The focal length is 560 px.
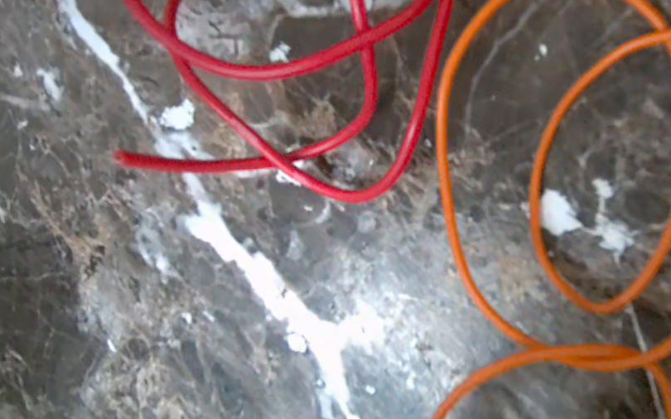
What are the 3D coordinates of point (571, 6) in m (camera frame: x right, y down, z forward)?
(0.045, -0.036, 0.100)

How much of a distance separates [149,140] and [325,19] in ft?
0.205

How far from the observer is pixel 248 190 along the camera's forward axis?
14.5 centimetres

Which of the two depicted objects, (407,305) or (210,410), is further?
(210,410)

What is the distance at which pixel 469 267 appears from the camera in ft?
0.371

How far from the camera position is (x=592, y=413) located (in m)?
0.100

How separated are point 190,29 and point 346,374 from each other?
0.302ft

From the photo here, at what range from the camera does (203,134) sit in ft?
0.503

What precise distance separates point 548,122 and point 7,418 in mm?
196

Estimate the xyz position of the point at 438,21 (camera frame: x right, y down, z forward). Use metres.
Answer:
(0.021, -0.036, 0.110)

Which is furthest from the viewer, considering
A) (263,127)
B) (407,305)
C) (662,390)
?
(263,127)

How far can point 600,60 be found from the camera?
0.097 metres

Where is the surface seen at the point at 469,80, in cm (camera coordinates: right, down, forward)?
(2.8, -2.5, 11.2)

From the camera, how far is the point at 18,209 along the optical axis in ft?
0.650

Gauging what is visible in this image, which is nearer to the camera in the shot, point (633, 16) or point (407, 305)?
point (633, 16)

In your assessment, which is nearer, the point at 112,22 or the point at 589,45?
the point at 589,45

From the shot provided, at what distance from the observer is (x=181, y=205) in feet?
0.520

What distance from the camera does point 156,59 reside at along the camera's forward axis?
0.162 metres

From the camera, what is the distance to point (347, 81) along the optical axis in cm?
12.8

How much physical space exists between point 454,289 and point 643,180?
0.141ft

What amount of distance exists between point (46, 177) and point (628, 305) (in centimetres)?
17.1

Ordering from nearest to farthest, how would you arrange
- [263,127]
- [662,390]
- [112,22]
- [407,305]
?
[662,390]
[407,305]
[263,127]
[112,22]

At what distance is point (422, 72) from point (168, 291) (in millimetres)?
92
